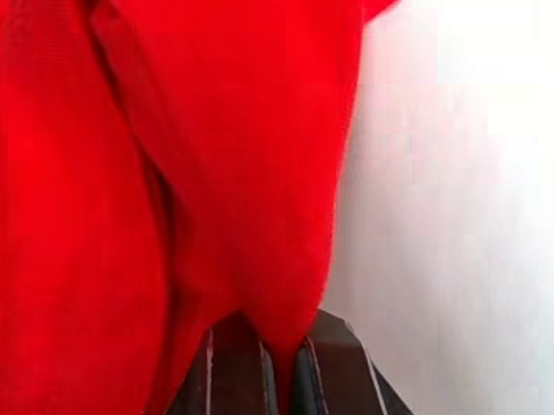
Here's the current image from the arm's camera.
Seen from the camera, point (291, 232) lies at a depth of 8.5 centimetres.
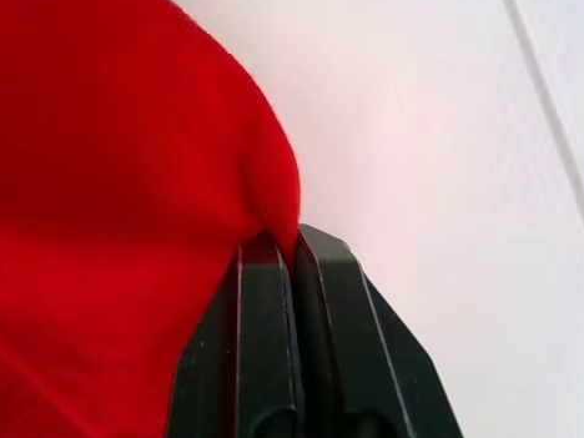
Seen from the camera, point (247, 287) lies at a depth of 7.0 centimetres.
